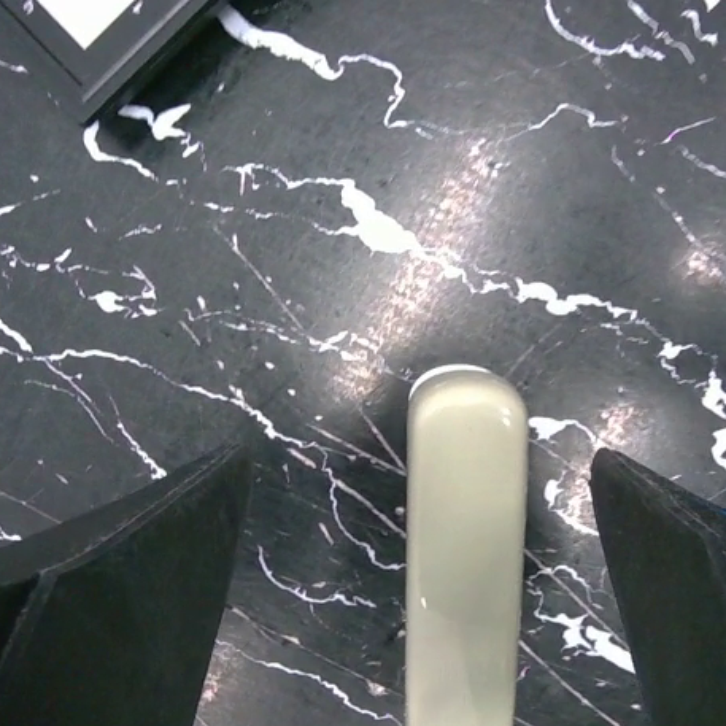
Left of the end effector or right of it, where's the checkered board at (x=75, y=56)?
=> left
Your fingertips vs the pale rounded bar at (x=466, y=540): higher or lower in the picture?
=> higher
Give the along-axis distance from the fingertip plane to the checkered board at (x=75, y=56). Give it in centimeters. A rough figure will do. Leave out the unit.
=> 9
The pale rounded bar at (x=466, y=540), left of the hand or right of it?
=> right
